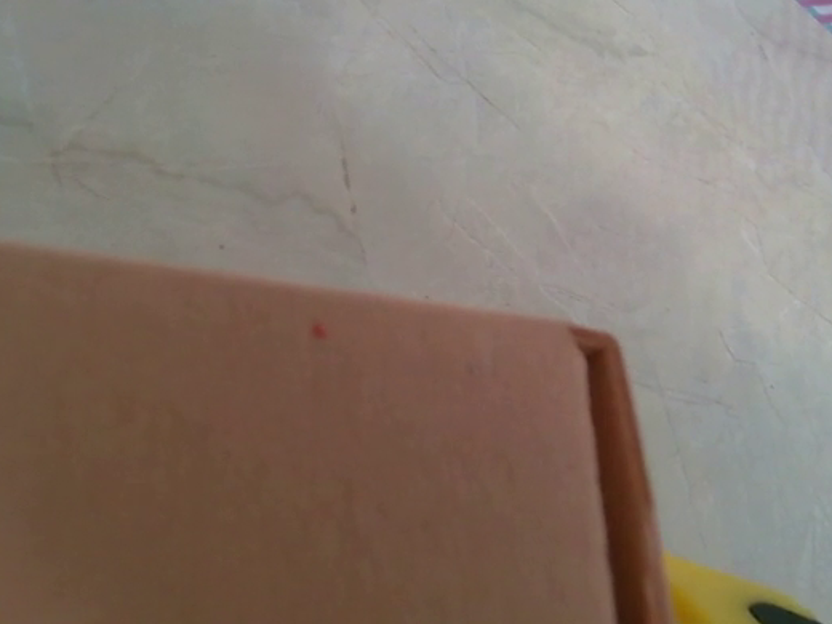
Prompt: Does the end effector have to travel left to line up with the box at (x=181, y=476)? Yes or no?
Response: Yes.

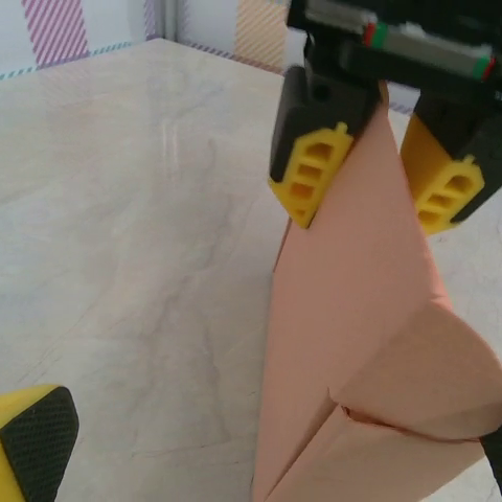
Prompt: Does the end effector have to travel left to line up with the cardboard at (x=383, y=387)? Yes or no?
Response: No.

